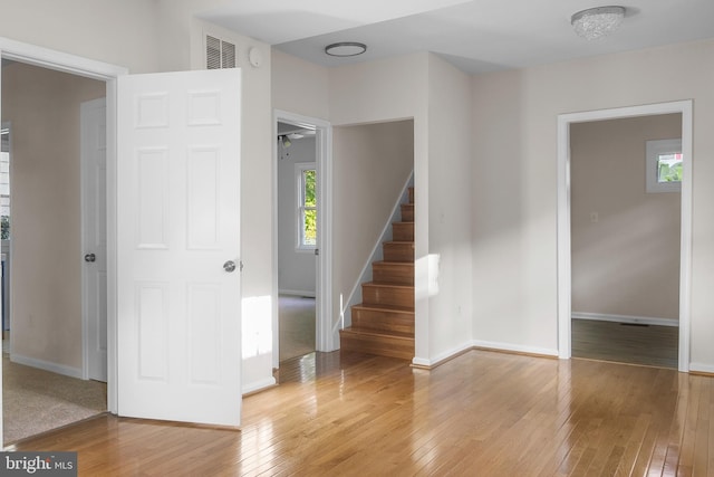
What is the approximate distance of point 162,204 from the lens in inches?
137

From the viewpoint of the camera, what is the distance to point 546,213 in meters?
5.22

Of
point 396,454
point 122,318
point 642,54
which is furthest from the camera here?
point 642,54

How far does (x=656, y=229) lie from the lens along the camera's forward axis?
6.57 m

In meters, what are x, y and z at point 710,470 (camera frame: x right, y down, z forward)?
(1.69, 1.11, 2.80)

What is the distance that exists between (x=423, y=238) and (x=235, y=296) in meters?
1.97

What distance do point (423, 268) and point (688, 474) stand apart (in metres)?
2.52

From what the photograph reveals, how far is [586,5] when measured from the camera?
380cm

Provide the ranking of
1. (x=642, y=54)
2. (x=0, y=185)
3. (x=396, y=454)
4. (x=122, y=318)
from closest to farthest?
(x=396, y=454)
(x=122, y=318)
(x=642, y=54)
(x=0, y=185)

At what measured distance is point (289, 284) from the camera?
394 inches

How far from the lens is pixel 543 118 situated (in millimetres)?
5215

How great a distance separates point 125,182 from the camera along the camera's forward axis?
11.6 feet

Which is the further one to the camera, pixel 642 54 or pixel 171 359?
pixel 642 54

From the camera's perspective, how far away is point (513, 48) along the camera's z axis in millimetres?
4723

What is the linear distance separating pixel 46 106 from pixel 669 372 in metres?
5.41

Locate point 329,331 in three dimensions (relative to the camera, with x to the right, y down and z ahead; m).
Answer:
(-0.25, 0.86, 5.43)

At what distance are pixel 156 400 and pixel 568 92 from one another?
162 inches

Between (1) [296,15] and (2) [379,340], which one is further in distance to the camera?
(2) [379,340]

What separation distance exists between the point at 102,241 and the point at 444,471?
302cm

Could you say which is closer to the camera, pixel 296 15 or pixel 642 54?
pixel 296 15

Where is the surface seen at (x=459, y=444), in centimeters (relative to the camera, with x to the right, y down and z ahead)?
(55, 111, 315)

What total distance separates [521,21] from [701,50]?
158 centimetres

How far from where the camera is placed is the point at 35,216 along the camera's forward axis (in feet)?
15.8
